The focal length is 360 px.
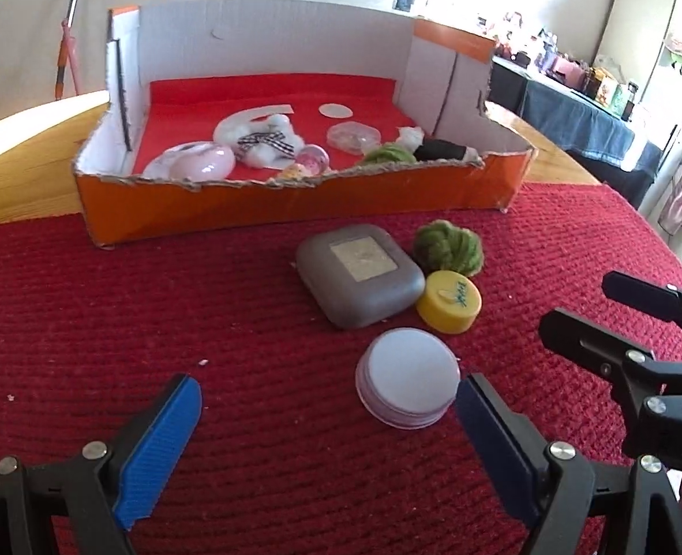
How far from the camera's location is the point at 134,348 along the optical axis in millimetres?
121

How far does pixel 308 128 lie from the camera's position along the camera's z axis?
10.95 inches

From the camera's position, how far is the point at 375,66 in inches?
12.62

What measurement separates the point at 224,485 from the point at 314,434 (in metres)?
0.036

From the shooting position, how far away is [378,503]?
99 millimetres

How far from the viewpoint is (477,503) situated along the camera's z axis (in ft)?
0.334

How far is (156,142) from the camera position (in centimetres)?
23.1

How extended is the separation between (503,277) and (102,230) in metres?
0.216

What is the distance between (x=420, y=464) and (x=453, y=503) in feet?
0.065

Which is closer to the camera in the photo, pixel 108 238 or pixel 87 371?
pixel 87 371

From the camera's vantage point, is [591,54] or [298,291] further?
[591,54]

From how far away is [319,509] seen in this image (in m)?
0.095

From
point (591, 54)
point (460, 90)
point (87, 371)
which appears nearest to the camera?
point (87, 371)

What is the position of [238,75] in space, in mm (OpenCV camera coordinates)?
(-95, -190, 286)

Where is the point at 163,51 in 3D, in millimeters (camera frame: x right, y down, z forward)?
(-156, -203, 241)

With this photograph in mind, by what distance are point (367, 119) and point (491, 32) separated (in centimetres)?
121.8

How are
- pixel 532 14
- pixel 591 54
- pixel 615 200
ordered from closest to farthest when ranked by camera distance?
1. pixel 615 200
2. pixel 532 14
3. pixel 591 54

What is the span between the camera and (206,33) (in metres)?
0.247

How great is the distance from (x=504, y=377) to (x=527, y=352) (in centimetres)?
2.4

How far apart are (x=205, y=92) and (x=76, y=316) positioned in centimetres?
24.8

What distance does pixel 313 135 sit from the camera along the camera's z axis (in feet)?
0.880

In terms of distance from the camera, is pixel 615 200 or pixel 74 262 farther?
pixel 615 200

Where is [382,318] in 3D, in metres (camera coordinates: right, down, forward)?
(0.017, 0.017, 0.142)
